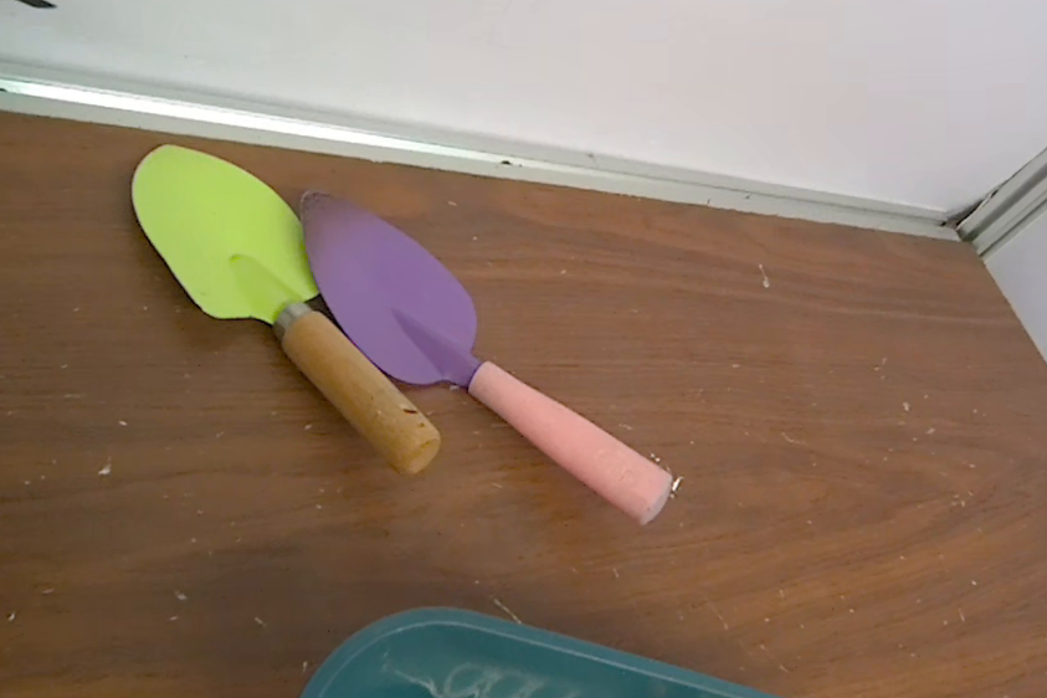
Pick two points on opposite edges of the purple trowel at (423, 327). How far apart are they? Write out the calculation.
Actual span ~ 19.7 cm
Edges: (300, 214), (621, 510)
Span in the image = sqrt((621 - 300)**2 + (510 - 214)**2) = 437 px
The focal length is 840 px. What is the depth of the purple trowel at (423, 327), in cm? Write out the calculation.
Depth = focal length * actual span / span in the image = 840 * 19.7 / 437 = 37.9 cm
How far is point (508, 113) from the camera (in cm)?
50.6
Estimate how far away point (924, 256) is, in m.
0.69
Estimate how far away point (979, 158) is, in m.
0.70
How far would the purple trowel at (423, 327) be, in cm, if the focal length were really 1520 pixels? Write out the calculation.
Depth = focal length * actual span / span in the image = 1520 * 19.7 / 437 = 68.5 cm
